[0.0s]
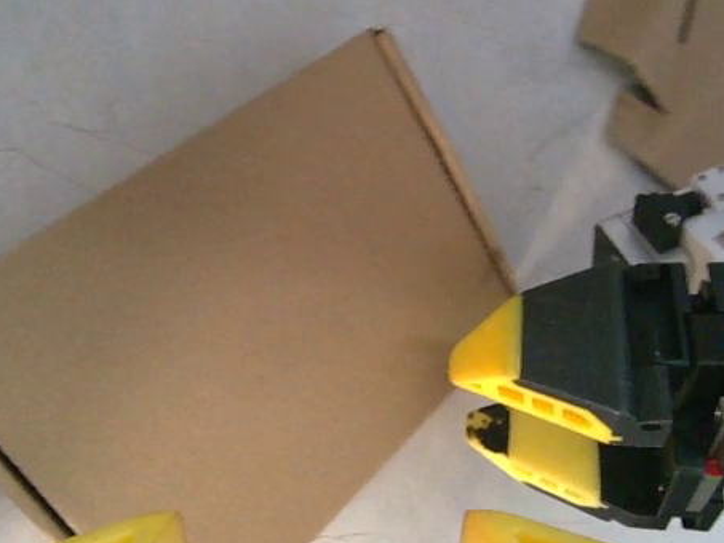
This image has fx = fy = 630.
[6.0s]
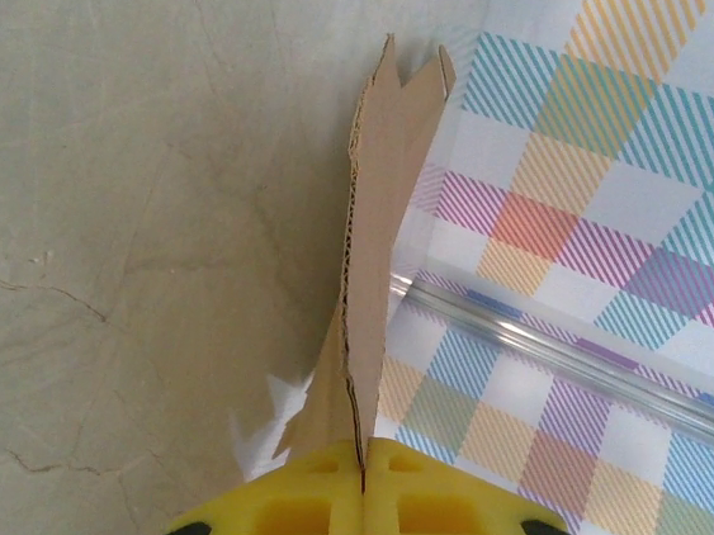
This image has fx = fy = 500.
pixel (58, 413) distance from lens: 0.153 m
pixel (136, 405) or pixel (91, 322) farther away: pixel (136, 405)
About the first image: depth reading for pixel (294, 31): 0.275 m
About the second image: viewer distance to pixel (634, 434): 0.706 m
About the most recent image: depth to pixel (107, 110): 0.125 m
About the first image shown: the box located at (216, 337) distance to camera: 0.205 m
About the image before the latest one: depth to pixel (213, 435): 0.201 m
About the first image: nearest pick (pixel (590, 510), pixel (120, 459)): pixel (120, 459)
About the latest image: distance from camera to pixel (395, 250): 0.526 m
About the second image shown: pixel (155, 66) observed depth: 0.133 m
